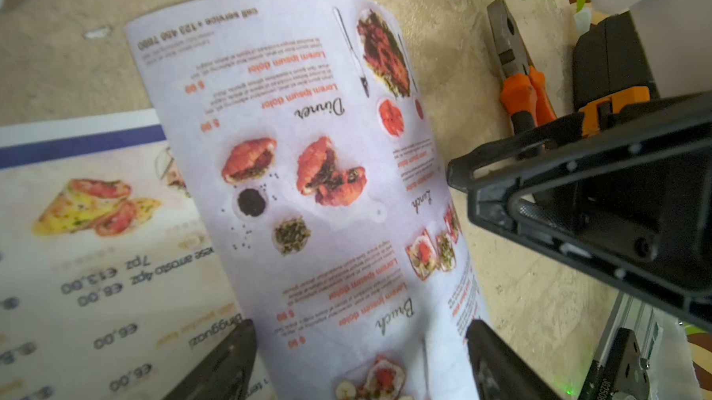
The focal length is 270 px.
What depth does the camera see the pinkish SPECIAL MENU at?
0.100 m

In this wrist-cam shot, is the pinkish SPECIAL MENU right of the fingers? True or false?
false

Please tell me if, in the camera image, the end effector must shift up or down to be aimed at the pinkish SPECIAL MENU.
up

